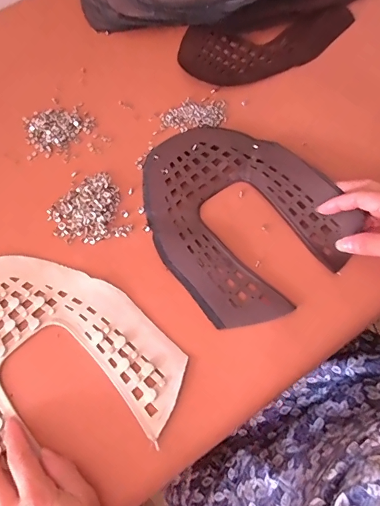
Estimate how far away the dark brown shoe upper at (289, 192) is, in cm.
42.9
